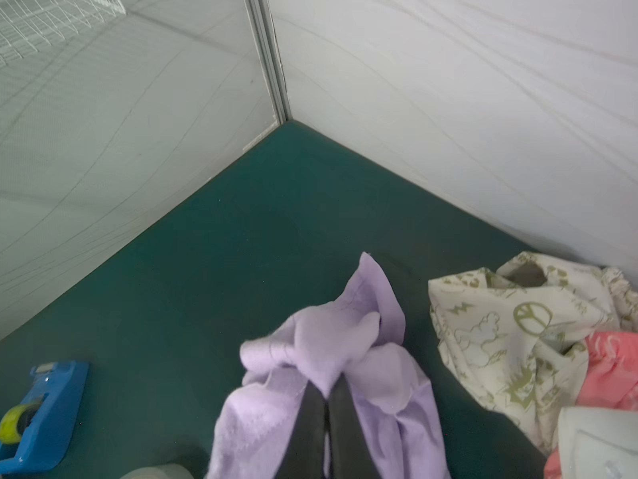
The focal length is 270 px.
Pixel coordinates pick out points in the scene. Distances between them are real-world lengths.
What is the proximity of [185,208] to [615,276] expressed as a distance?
2.429 feet

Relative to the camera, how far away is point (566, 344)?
0.270 metres

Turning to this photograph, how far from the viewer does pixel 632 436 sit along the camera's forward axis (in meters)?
0.243

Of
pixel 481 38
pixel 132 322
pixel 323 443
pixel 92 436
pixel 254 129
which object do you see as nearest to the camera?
pixel 323 443

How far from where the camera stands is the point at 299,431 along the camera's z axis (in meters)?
0.065

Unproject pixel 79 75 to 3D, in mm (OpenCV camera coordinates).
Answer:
(-346, -222, 384)

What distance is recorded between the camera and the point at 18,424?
1.119 feet

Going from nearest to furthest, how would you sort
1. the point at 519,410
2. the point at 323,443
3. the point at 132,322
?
the point at 323,443, the point at 519,410, the point at 132,322

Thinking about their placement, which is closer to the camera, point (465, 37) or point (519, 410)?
point (519, 410)

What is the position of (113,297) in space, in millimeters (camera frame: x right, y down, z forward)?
(-363, 95, 480)

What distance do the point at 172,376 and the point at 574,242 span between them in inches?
24.80

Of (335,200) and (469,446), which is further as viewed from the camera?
(335,200)

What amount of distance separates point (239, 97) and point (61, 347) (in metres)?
0.534

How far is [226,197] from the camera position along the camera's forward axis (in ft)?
1.896

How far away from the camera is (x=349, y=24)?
41.8 cm

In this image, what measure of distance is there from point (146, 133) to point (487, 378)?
2.007 feet

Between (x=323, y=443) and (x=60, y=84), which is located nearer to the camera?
(x=323, y=443)

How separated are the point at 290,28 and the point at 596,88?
1.555 feet

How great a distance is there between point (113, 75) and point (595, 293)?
69.5cm

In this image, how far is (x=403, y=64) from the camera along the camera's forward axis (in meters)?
0.402

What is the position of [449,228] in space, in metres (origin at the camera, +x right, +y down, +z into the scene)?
(0.240, -0.019, 0.490)

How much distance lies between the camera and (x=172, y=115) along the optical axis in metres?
0.505

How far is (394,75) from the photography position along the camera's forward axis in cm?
42.4
